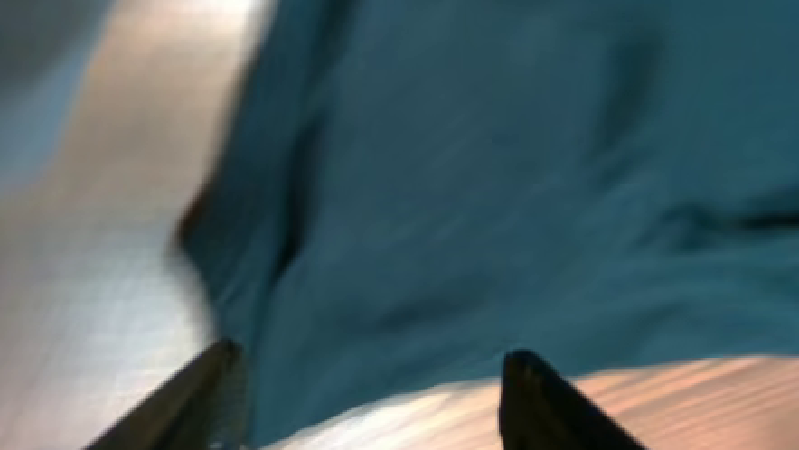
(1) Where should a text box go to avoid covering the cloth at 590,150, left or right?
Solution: Left.
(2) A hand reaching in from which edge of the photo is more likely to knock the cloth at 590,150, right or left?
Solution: Right.
